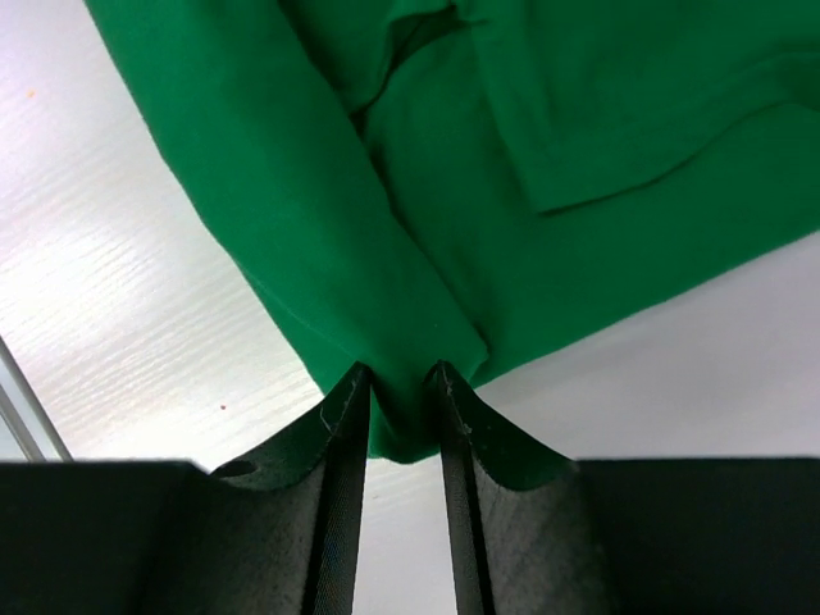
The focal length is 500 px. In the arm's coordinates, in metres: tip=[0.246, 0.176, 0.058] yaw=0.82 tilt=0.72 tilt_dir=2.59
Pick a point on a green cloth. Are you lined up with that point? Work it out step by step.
Green cloth: pixel (465, 182)
Spot straight below the gripper: (401, 377)
Gap right in the picture ≈ 0.017 m
Gap up in the picture ≈ 0.060 m
Picture right, in the arm's axes = (cos(yaw), sin(yaw)) = (cos(0.82), sin(0.82)) = (0.682, 0.731)
Picture up, in the arm's axes = (-sin(yaw), cos(yaw)) = (-0.731, 0.682)
Move = gap right × picture right + gap up × picture up = 0.017 × (0.682, 0.731) + 0.060 × (-0.731, 0.682) = (-0.032, 0.053) m
Target = tip + move = (0.246, 0.176) + (-0.032, 0.053) = (0.214, 0.229) m
Length of the move = √((-0.032)² + 0.053²) = 0.062 m
Lined up (within 0.02 m)? 0.062 ≥ 0.02, so no
